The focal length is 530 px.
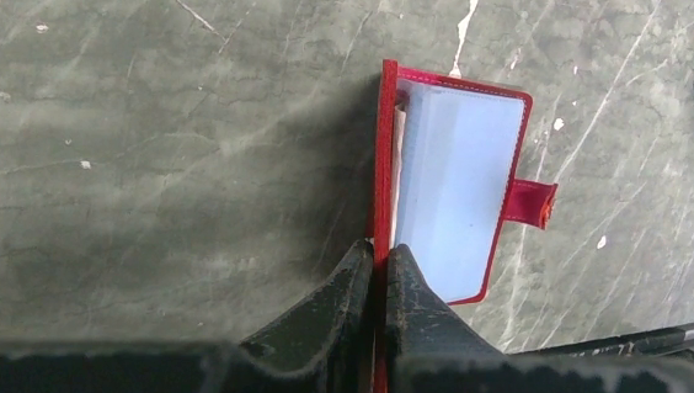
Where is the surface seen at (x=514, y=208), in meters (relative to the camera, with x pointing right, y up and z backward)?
(0.079, -0.006, -0.242)

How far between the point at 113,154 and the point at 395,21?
0.343 ft

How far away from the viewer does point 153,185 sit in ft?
0.539

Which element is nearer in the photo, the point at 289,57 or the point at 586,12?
the point at 289,57

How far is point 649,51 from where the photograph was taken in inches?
11.56

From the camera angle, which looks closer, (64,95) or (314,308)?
(314,308)

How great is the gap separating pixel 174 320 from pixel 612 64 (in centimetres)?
25.1

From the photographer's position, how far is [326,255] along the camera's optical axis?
0.208 metres

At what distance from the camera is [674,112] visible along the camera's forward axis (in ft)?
1.096

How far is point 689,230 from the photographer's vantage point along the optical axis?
408 mm

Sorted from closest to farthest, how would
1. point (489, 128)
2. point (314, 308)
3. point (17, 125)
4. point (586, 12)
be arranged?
1. point (314, 308)
2. point (17, 125)
3. point (489, 128)
4. point (586, 12)

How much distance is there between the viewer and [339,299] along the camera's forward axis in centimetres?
10.3

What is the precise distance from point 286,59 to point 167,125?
0.138 feet

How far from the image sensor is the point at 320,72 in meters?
0.182

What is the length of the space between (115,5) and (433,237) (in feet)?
0.453

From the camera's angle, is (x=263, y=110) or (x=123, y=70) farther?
(x=263, y=110)

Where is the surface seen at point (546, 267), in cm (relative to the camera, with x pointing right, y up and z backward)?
(11.7, -4.2, -29.9)

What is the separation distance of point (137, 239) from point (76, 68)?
0.051 meters

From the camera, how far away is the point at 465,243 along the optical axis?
0.231 m

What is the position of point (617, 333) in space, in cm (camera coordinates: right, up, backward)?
(20.5, -10.4, -38.3)

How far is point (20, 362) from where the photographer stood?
0.037 m

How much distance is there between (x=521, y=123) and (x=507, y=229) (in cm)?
6.2

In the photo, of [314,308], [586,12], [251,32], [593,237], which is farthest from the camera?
[593,237]
